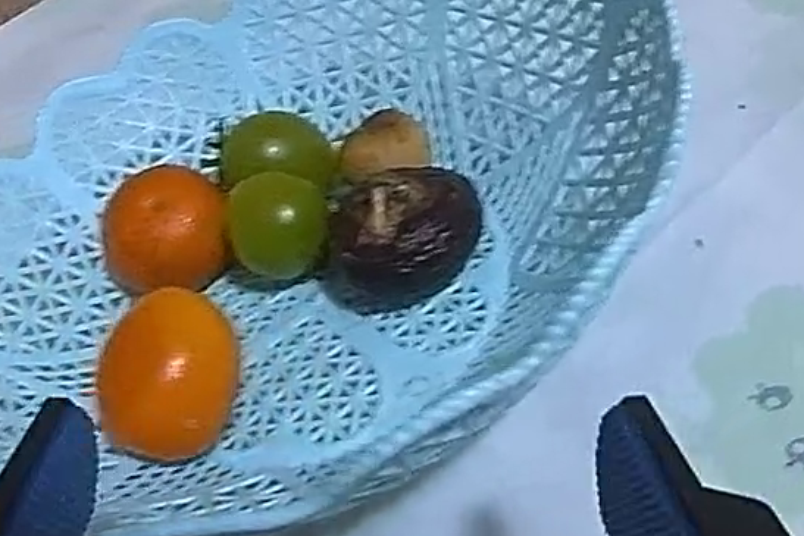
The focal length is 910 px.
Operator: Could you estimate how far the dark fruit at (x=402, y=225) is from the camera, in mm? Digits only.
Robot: 215
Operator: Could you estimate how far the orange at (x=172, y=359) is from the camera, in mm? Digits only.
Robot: 198
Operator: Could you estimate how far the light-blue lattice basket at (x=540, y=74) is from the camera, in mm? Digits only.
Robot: 243
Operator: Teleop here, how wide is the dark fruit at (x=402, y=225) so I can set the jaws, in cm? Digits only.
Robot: 3.6
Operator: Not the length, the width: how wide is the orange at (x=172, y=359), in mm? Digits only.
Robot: 32
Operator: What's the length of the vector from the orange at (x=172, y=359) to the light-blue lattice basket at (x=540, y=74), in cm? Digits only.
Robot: 12.4
